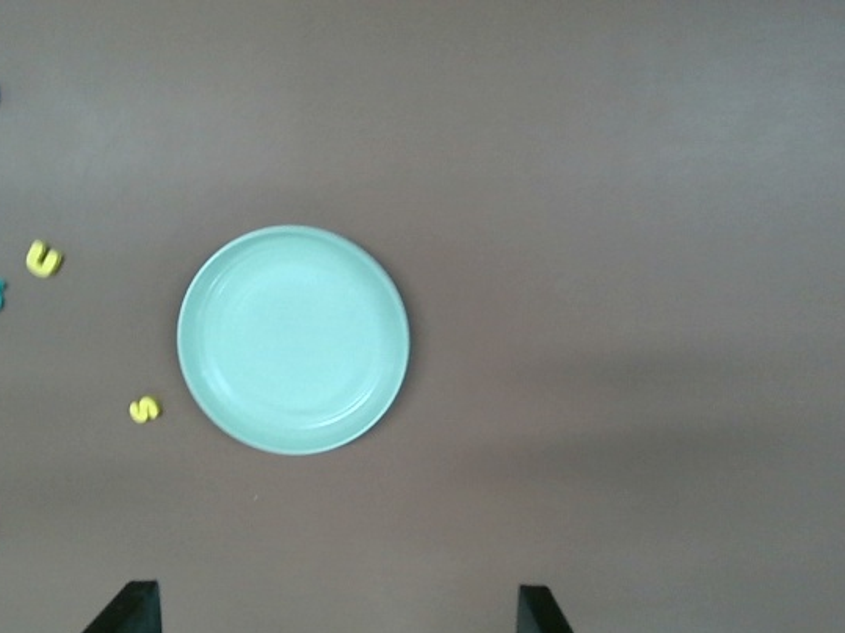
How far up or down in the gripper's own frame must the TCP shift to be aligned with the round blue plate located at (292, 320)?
Up 6.7 cm.
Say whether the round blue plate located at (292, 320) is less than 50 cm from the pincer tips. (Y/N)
Y.
